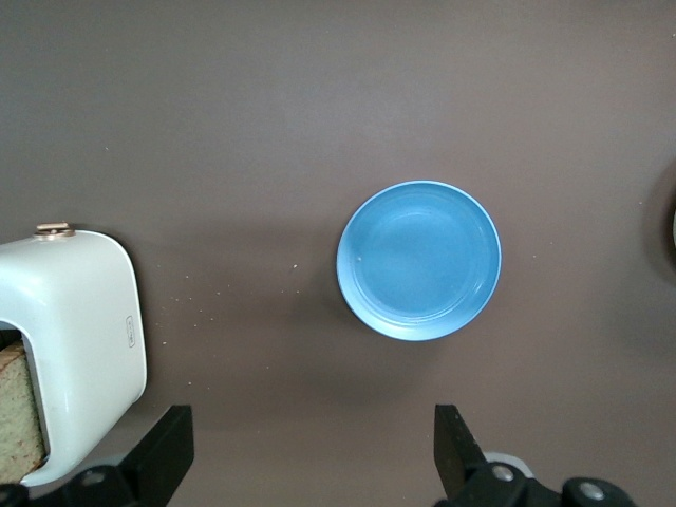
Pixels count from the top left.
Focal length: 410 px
**Question:** Splitting the image down the middle and listing items per half, on which half's list, left or right, does the white toaster appear?
A. left
B. right
**Answer:** A

**Question:** If the white toaster gets towed away from the middle of the image, which side goes last, right or left?
A. left
B. right
**Answer:** B

